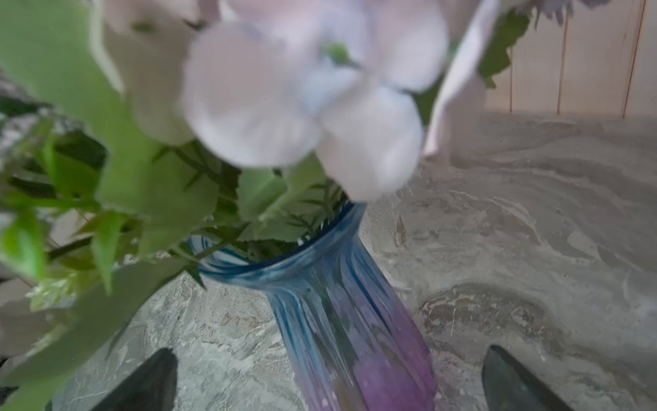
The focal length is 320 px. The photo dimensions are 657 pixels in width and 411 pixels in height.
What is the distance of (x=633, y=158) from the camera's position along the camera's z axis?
1.199 ft

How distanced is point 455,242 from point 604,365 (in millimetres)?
156

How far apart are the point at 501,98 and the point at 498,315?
39.1cm

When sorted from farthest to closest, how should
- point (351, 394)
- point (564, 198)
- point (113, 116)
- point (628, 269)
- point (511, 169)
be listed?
point (511, 169), point (564, 198), point (628, 269), point (351, 394), point (113, 116)

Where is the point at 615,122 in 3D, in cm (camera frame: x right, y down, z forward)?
(38.1, -10.4, 41.3)

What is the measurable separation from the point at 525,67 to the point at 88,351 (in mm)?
599

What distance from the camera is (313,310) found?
0.177 m

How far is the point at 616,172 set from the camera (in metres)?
0.359

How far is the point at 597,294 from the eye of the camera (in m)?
0.281

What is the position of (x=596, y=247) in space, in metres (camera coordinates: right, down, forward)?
(0.260, 0.037, 0.309)

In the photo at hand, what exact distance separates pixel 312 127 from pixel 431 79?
21 mm

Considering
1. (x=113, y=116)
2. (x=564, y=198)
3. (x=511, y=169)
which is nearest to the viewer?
(x=113, y=116)

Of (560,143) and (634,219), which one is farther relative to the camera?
(560,143)

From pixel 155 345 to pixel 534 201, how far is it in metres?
0.502

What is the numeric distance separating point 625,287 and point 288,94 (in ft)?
1.176

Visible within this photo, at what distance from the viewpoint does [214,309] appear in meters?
0.432

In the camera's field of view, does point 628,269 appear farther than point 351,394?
Yes

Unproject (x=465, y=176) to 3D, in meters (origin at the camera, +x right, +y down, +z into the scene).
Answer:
(0.191, -0.039, 0.441)

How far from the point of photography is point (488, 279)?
12.84 inches

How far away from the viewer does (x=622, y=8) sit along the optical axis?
377 millimetres

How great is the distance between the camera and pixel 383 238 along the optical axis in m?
0.414

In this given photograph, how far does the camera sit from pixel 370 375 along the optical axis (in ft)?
0.694

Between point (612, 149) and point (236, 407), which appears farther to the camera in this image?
point (612, 149)
